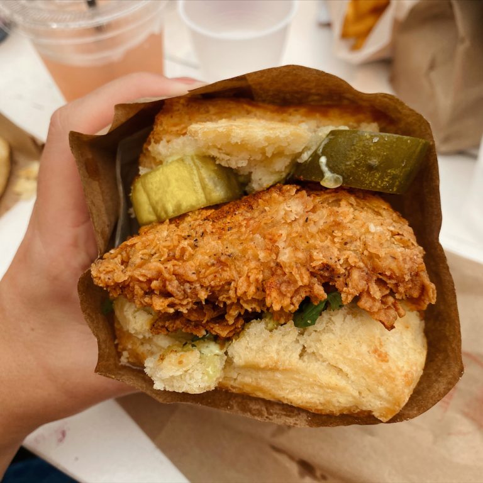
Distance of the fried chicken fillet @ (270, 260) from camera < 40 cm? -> Yep
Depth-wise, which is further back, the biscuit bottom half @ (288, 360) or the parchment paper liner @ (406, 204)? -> The parchment paper liner
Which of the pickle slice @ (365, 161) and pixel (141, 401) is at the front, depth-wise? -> The pickle slice @ (365, 161)
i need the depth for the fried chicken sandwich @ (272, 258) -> 19.5 cm
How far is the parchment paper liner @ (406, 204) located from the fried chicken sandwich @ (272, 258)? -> 6.6 cm
